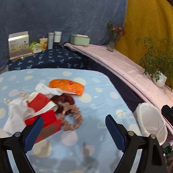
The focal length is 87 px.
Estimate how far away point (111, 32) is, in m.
0.89
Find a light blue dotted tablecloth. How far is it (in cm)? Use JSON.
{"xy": [95, 152], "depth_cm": 18.7}
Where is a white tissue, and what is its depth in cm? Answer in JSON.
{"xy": [15, 112], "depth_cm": 20.3}
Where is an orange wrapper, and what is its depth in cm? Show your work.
Pixel: (66, 86)
Endpoints: (49, 82), (84, 90)
Size in the image = √((84 - 49)² + (90 - 82)²) = 36 px
Actual size ≈ 14.4 cm
Depth = focal length · actual size / size in the image = 87 · 14.4 / 36 = 34.8 cm
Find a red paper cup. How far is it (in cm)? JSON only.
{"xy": [39, 102], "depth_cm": 24.1}
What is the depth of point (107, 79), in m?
0.48
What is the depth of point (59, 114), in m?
0.24
